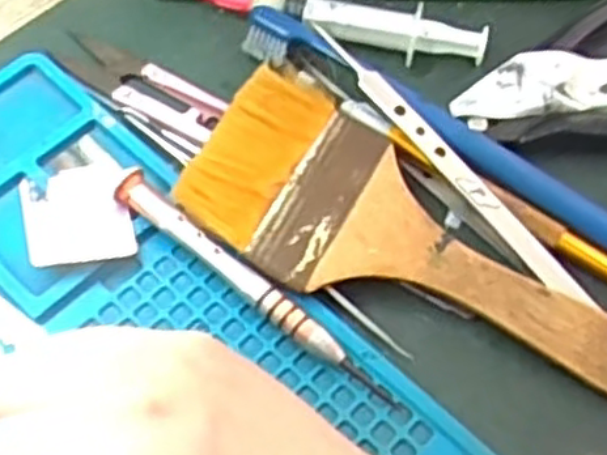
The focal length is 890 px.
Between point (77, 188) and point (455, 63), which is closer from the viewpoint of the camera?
point (77, 188)

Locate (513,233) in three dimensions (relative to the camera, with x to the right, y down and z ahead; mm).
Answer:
(70, 2, 299)

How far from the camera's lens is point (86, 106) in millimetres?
317

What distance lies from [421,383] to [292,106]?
0.102m

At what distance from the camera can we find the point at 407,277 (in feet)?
0.942

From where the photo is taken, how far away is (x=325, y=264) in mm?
286

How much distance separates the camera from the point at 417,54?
13.60 inches

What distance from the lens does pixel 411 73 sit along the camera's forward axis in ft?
1.126

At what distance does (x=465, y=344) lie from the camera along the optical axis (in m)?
0.286

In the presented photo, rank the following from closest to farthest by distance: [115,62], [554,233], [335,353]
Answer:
1. [335,353]
2. [554,233]
3. [115,62]

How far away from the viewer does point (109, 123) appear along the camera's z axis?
1.032 ft

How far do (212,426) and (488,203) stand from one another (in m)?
0.150

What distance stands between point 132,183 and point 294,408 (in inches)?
4.28

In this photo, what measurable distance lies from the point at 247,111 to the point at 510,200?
0.094 m

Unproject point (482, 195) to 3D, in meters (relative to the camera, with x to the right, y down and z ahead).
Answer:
(0.060, -0.011, 0.303)

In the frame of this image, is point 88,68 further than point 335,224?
Yes

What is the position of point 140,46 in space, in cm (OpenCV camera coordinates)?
(-6.3, -7.1, 34.3)

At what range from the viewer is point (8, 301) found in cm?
28.0

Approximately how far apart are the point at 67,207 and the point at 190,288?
0.165ft

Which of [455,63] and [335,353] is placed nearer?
[335,353]

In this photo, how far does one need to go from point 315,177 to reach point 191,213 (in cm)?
4.3

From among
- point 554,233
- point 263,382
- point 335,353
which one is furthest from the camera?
point 554,233

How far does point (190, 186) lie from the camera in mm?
287
